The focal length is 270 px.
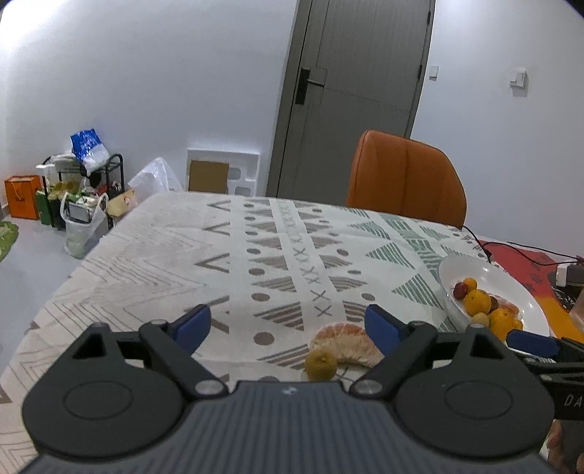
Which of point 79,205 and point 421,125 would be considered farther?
point 421,125

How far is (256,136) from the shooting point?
155.1 centimetres

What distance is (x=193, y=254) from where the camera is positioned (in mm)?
321

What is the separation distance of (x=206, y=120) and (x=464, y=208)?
1429 mm

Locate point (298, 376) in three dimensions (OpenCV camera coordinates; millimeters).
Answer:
(7, 110, 206)

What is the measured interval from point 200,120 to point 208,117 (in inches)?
1.94

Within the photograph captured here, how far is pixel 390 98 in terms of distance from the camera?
4.853ft

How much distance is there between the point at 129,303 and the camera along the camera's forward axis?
0.229m

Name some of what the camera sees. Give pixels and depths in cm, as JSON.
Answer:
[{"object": "tablecloth", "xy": [277, 255], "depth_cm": 35.0}, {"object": "small yellow-green fruit", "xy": [320, 365], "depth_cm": 19.6}, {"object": "grey door", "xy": [358, 91], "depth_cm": 145.2}, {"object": "peeled citrus wedge", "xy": [345, 343], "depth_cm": 22.8}]

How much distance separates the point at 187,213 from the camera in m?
0.413

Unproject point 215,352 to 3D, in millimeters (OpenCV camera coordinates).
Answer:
(-63, 93, 211)

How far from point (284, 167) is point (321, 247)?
1372 millimetres

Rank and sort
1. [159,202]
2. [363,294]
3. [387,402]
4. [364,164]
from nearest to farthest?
1. [387,402]
2. [363,294]
3. [159,202]
4. [364,164]

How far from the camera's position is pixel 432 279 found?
35.6cm

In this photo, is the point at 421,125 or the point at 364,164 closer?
the point at 364,164

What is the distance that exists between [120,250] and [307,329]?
24.7 centimetres

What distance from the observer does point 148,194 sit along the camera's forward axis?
4.624ft

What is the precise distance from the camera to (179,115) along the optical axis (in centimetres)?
141.8
